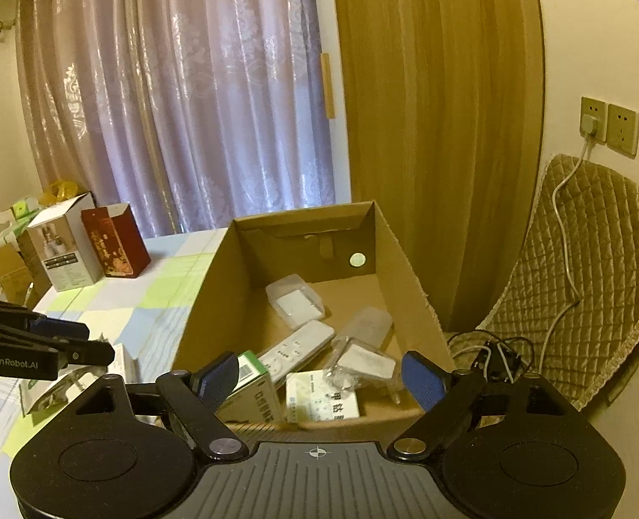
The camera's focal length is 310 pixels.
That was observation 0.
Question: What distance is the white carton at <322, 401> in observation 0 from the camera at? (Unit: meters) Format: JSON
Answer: {"answer_m": 0.289}

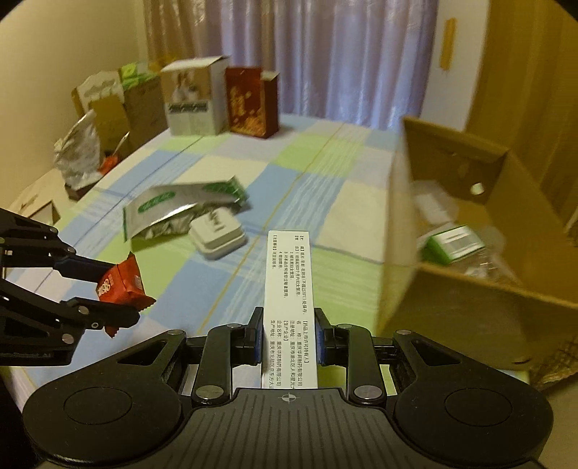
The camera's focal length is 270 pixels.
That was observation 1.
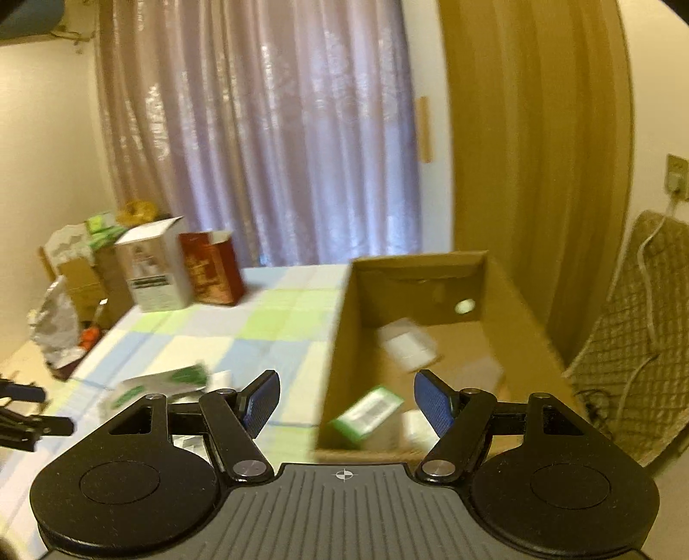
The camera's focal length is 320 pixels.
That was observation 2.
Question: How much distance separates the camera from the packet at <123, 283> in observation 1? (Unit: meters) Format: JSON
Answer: {"answer_m": 0.163}

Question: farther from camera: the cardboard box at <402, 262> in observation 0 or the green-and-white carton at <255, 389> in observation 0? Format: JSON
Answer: {"answer": "cardboard box"}

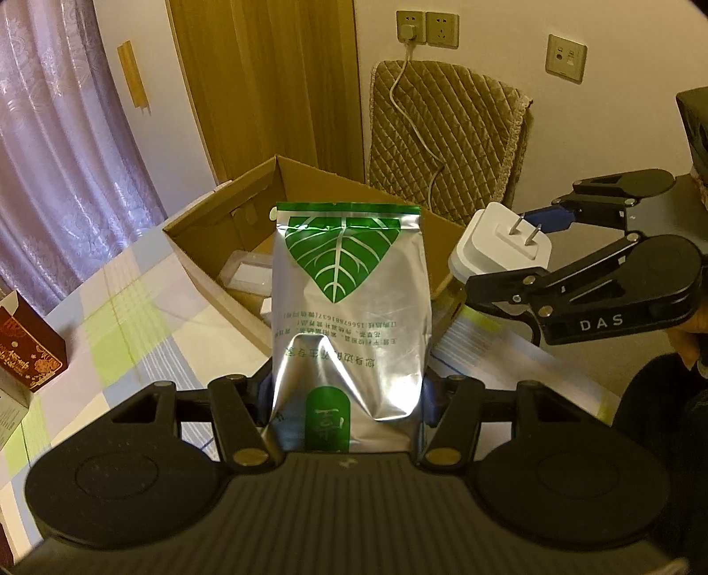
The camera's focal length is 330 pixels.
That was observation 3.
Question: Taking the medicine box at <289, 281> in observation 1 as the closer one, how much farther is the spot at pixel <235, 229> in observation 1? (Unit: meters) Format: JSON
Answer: {"answer_m": 0.199}

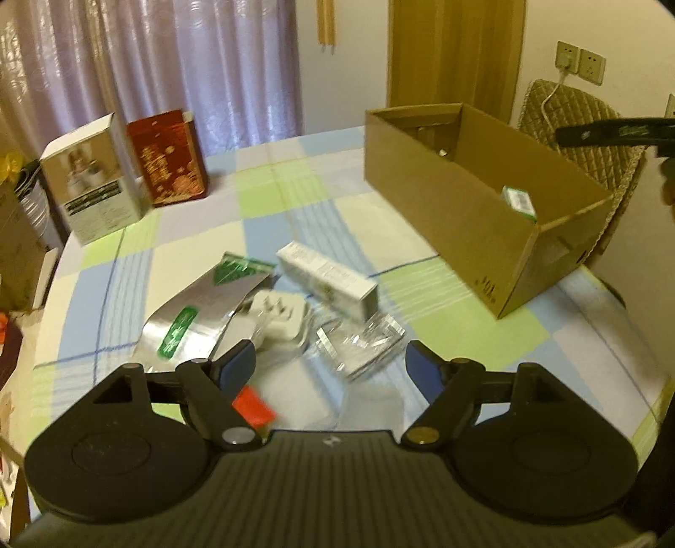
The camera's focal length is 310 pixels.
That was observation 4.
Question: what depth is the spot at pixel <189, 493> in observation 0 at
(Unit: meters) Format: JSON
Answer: {"answer_m": 0.040}

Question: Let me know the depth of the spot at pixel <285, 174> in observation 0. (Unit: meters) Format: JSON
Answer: {"answer_m": 1.523}

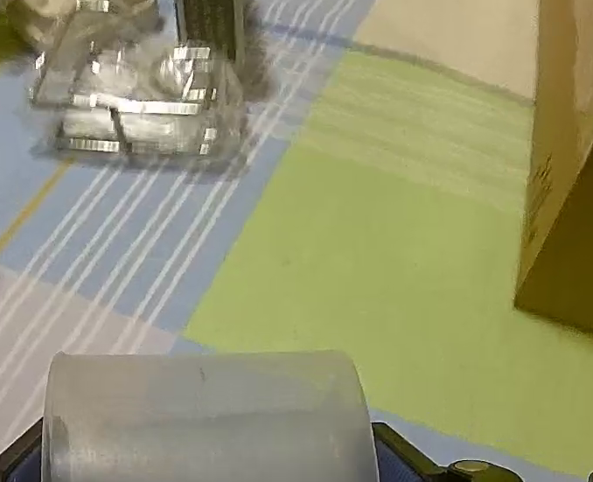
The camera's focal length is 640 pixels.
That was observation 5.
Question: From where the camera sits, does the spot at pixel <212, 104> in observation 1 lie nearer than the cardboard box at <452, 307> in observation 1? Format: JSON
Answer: {"answer": false}

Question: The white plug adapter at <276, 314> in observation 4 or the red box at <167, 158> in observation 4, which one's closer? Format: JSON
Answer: {"answer": "white plug adapter"}

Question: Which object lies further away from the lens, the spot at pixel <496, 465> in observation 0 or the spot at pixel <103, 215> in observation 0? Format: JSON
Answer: {"answer": "spot at pixel <103, 215> in observation 0"}

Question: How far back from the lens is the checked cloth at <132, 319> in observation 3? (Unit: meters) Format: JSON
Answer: {"answer_m": 0.450}

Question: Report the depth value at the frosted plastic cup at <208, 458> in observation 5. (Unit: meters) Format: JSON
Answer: {"answer_m": 0.120}

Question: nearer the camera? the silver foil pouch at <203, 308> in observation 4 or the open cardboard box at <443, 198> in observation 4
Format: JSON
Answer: {"answer": "silver foil pouch"}

